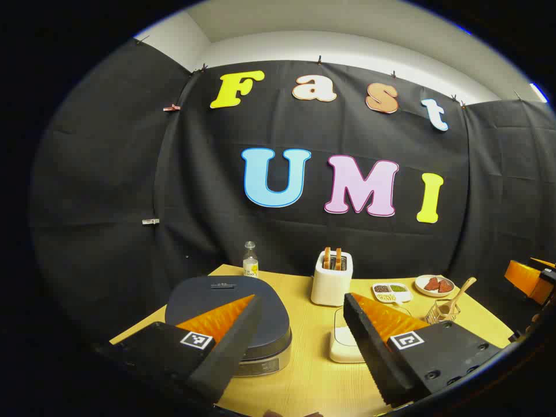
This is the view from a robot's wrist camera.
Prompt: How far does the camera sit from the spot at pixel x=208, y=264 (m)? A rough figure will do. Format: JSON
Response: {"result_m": 0.88}

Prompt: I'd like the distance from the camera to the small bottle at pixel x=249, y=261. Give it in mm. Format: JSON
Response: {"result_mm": 703}

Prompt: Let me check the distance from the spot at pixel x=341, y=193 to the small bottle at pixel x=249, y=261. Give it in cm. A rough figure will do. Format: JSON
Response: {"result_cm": 52}

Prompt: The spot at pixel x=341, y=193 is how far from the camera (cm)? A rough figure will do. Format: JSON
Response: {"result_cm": 80}

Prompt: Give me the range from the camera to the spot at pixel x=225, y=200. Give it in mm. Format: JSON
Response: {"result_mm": 861}

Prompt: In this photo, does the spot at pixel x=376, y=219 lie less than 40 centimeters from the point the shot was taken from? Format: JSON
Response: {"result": false}

